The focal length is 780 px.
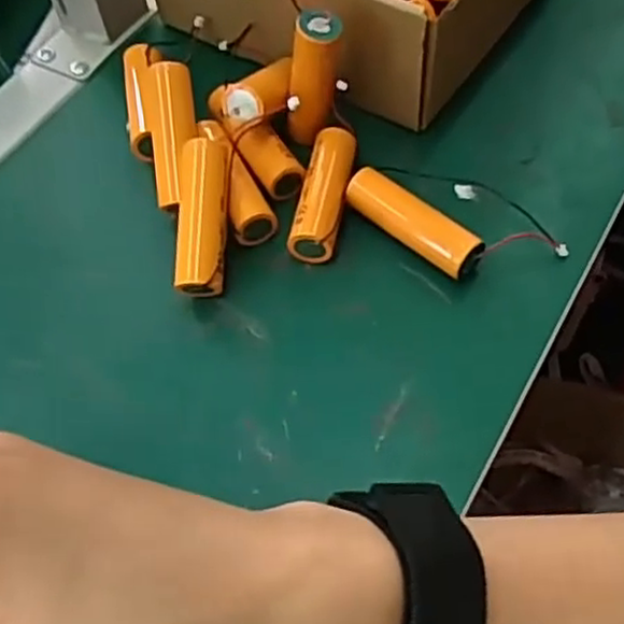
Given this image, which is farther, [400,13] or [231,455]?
[400,13]

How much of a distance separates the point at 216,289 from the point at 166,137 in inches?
3.43

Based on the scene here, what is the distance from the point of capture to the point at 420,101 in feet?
1.333

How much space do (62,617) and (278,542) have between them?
0.160 ft

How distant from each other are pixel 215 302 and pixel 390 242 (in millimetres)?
90

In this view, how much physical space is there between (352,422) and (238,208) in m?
0.119

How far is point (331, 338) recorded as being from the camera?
1.183 feet

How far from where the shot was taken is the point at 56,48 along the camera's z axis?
47.6 centimetres

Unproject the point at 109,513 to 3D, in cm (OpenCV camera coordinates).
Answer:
(-4.3, 4.3, 16.6)

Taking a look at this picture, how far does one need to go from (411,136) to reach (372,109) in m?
0.025

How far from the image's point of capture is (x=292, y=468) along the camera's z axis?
0.326 metres

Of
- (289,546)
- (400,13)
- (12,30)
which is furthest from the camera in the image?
(12,30)

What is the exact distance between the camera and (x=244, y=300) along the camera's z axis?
1.229 ft

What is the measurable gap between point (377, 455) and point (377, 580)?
0.143 m

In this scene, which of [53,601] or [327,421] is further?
[327,421]

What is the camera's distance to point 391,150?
1.368 ft

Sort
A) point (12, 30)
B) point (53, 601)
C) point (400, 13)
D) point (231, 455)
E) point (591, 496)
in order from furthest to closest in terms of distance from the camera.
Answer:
point (591, 496) → point (12, 30) → point (400, 13) → point (231, 455) → point (53, 601)

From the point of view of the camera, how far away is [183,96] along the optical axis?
0.399 meters

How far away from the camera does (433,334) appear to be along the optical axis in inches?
14.13

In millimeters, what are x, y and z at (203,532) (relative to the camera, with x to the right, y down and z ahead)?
(-24, 49, 173)

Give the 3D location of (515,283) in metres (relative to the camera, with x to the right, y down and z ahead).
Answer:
(0.098, -0.014, 0.373)

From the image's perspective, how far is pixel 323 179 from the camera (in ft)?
1.271

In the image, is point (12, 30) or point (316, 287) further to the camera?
point (12, 30)
